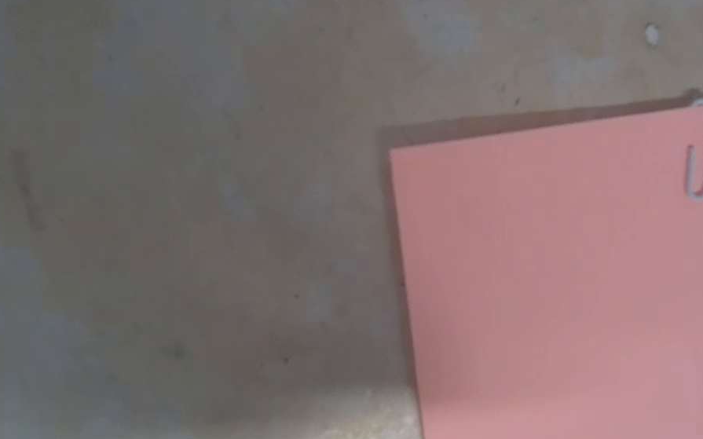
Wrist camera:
Input: does the camera sit more than 250 mm from the silver clip at (702, 150)
True or false?
Output: False
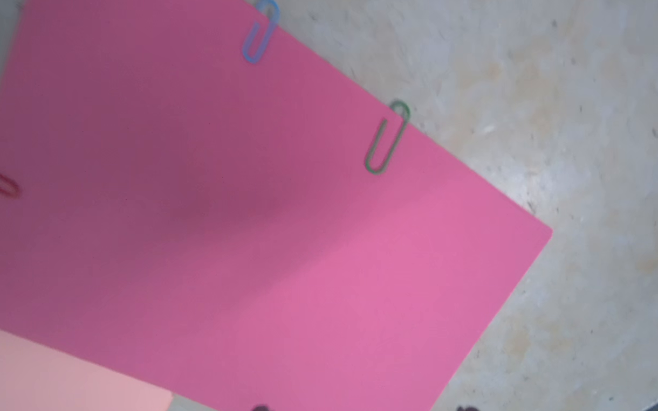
Input: does the camera sit more than 100 mm from the spot at (425, 72)
True or false?
Output: True
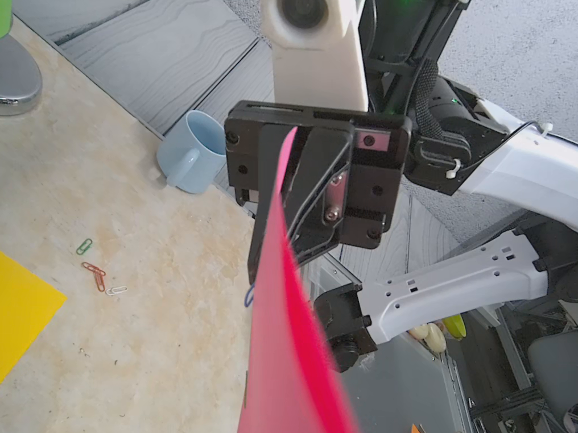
Input: does the camera sit more than 640 mm from the spot at (124, 287)
True or false?
Output: False
